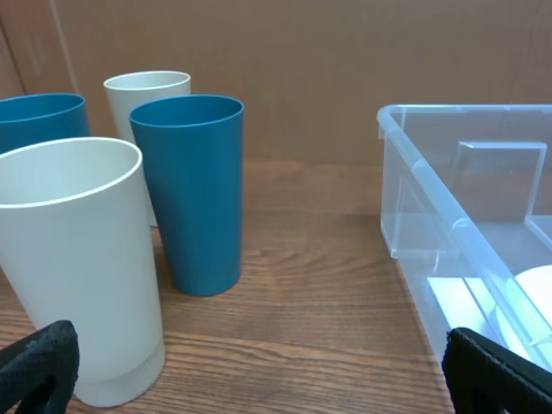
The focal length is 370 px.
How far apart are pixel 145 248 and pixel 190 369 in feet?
0.37

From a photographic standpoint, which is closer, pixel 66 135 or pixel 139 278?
pixel 139 278

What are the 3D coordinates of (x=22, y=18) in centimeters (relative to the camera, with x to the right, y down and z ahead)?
(-39.4, -29.2, 56.4)

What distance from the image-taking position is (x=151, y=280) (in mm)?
236

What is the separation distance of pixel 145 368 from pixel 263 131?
0.43 m

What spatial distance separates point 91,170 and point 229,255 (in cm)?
14.1

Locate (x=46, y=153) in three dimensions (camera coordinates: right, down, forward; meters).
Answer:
(-0.145, -0.034, 0.229)

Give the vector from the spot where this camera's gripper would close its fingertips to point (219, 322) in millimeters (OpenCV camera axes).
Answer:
(-45, 65, 223)

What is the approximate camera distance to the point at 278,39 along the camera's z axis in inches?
20.99

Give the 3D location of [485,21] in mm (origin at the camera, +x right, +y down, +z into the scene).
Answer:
(273, -242, 490)

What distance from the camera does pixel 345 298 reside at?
0.34m

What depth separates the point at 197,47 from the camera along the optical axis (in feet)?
1.81

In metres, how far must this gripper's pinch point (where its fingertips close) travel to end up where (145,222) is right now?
0.15

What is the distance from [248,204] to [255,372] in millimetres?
257

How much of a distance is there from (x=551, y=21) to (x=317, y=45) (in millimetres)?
295

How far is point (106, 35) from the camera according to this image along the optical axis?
559 millimetres

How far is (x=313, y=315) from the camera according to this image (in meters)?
0.33

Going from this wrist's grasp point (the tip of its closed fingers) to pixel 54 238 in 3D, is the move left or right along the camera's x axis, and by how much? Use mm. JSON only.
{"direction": "left", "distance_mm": 102}

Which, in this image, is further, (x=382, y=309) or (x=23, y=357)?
(x=382, y=309)

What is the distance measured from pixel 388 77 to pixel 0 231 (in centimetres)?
51.0

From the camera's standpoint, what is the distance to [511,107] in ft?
1.23

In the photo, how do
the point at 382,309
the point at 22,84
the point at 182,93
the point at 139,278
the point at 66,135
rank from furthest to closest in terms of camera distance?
the point at 22,84 → the point at 182,93 → the point at 382,309 → the point at 66,135 → the point at 139,278

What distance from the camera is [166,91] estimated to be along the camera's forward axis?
362mm

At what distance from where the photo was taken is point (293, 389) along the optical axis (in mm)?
264

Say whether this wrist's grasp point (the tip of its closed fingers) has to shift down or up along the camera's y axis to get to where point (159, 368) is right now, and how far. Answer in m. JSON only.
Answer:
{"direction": "down", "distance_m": 0.085}

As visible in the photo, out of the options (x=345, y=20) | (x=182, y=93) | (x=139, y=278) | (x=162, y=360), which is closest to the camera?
(x=139, y=278)
